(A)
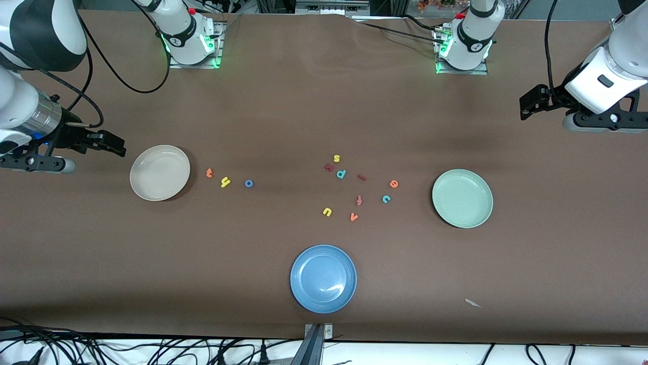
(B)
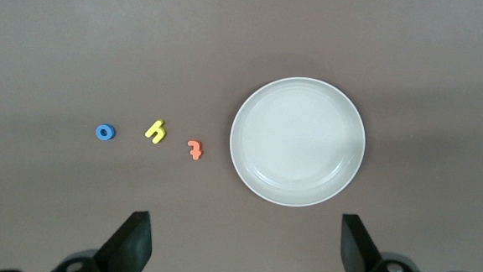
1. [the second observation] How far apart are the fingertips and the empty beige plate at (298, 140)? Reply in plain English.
The distance from the fingertips to the empty beige plate at (298, 140) is 0.335 m.
